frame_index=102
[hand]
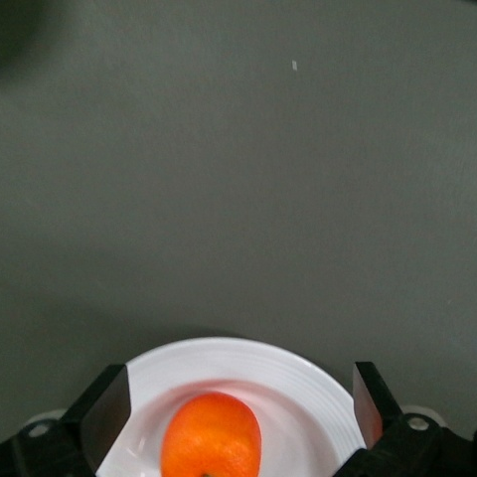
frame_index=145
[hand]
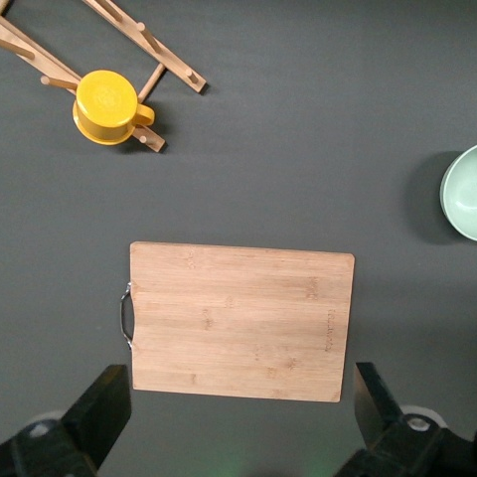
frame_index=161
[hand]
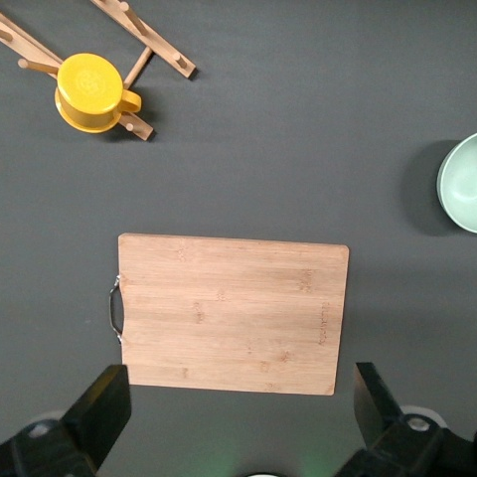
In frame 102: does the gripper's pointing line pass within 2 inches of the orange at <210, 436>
no

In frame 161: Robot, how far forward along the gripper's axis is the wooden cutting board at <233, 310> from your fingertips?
15.8 inches ahead.

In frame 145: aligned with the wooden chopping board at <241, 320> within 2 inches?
no

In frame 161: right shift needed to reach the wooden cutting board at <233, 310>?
no

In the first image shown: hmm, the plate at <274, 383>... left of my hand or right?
Right, I think.

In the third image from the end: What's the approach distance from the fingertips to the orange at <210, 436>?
Something like 2.6 inches.

